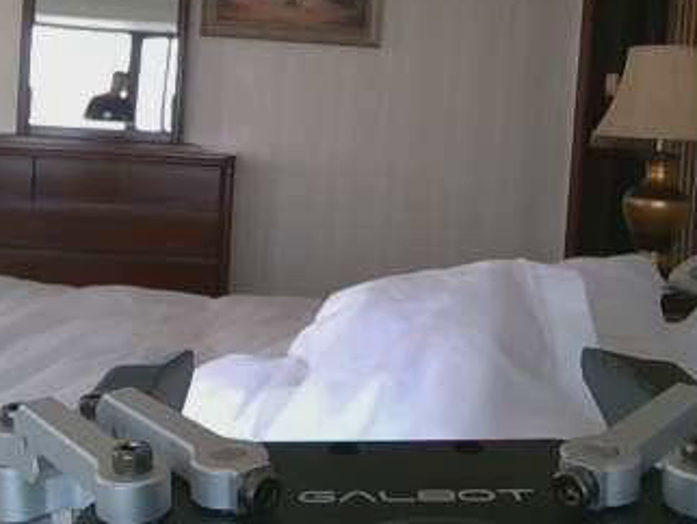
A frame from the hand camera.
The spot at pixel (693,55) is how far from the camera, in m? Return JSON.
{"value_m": 2.50}
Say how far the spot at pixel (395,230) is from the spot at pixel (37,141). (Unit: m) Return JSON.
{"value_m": 1.52}
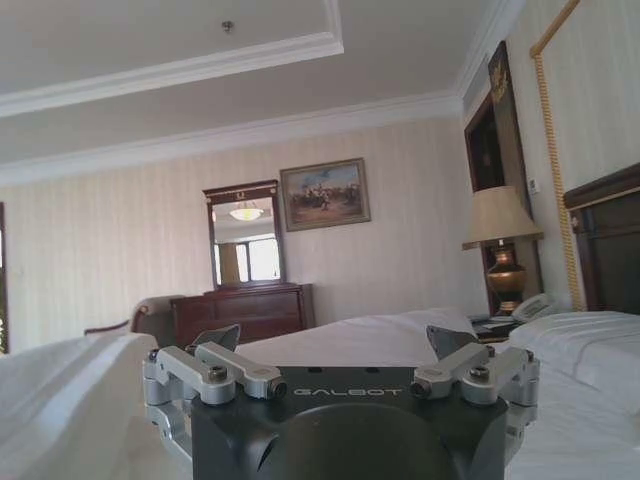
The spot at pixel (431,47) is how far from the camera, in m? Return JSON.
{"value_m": 2.75}
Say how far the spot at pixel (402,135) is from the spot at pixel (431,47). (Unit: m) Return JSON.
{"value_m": 0.86}
